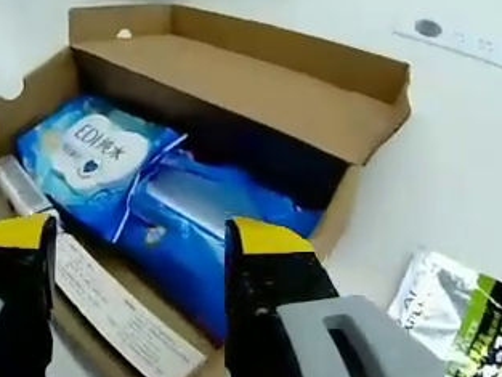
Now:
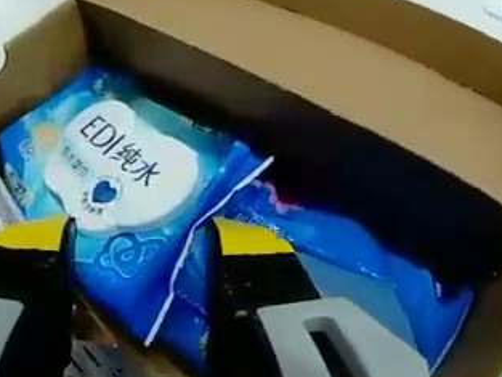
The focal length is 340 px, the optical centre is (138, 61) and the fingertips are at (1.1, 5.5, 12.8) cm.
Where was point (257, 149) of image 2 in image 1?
[179, 131]
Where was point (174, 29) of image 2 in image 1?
[136, 67]
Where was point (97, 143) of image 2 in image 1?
[86, 140]
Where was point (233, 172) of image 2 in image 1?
[165, 145]
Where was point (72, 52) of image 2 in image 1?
[68, 83]
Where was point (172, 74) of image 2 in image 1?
[134, 96]
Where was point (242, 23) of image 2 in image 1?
[180, 59]
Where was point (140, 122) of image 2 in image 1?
[113, 125]
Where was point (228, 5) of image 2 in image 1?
[176, 48]
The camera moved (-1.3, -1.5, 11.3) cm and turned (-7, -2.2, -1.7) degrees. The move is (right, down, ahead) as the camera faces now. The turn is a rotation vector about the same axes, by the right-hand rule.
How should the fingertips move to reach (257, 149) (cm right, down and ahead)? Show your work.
In image 1: (179, 131)
Lens distortion: too large to triangulate
Depth by eye: about 14.4 cm
Right of the camera: about 5.4 cm
Down from the camera: about 4.0 cm
From the fingertips = (right, down, depth) - fingertips = (5.4, 4.0, 14.4) - (1.1, 5.5, 12.8) = (4.3, -1.5, 1.6) cm
Between the fingers? no
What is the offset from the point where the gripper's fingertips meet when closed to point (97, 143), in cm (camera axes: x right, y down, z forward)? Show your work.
In image 1: (86, 140)
Lens distortion: small
Without the rotation = (86, 140) rotated by (7, 2.2, 1.7) degrees = (99, 96)
Disparity in y = 96 - 143 = -47 px
Pixels from centre = 96 - 61 = 35 px
Depth = (focal length * move down - pixels from centre * move ahead) / disparity = (340 * (-1.5) - 35 * 11.3) / (-47) = (-510 - 395.5) / (-47) = -905.5 / (-47) = 19.3 cm
Right of the camera: about -2.4 cm
Down from the camera: about 4.8 cm
From the fingertips = (right, down, depth) - fingertips = (-2.4, 4.8, 19.3) - (1.1, 5.5, 12.8) = (-3.5, -0.7, 6.5) cm
Between the fingers? no
